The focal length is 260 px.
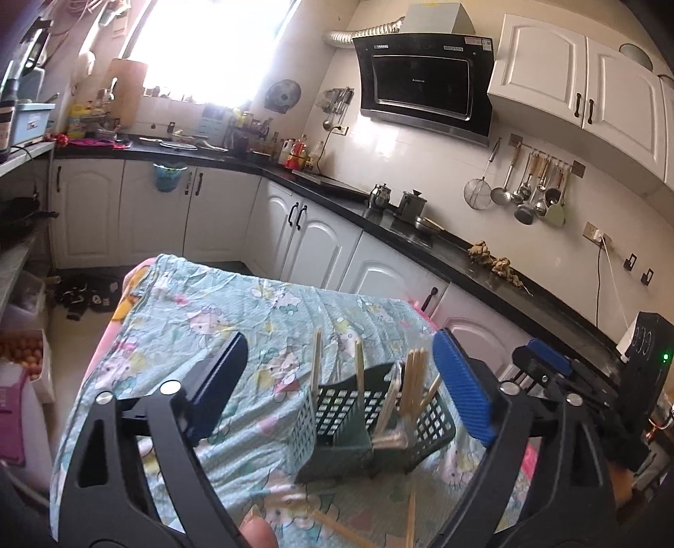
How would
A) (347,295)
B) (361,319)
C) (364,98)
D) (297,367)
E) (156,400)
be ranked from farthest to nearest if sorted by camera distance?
(364,98), (347,295), (361,319), (297,367), (156,400)

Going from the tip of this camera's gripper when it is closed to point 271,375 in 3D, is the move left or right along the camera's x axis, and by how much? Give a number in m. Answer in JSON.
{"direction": "left", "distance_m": 0.103}

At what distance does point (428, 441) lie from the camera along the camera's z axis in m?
0.234

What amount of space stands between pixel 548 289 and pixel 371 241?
35.46 inches

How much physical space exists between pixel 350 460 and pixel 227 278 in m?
0.485

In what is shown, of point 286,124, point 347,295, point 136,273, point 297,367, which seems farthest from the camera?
point 286,124

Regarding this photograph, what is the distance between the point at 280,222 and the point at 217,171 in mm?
462

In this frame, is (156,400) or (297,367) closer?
(156,400)

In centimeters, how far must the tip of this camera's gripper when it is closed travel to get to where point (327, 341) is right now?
39.1

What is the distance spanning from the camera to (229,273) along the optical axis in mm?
605

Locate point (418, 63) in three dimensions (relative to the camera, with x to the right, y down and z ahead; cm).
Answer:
(43.9, -109.5, 101.4)

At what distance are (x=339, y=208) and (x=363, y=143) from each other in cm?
86.4

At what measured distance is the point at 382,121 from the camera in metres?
1.511

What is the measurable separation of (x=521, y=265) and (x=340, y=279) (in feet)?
2.878

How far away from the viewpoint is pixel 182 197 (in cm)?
116.5

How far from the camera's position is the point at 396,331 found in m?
0.624

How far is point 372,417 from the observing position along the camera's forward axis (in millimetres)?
295

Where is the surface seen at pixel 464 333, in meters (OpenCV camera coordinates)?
(0.401, 0.204, 0.729)

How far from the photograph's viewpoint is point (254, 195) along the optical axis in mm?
1476

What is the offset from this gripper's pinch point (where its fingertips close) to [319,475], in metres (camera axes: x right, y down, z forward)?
(-0.020, 0.204, 0.099)

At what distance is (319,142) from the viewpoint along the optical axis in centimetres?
177.1

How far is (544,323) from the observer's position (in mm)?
577

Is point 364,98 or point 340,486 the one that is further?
point 364,98

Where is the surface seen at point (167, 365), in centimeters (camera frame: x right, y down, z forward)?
(-25.1, 14.3, 30.6)

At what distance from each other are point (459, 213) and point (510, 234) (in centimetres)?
29.4

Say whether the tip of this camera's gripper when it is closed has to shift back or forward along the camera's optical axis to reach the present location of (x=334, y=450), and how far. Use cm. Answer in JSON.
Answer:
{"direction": "forward", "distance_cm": 6.9}

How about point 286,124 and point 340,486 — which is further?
point 286,124
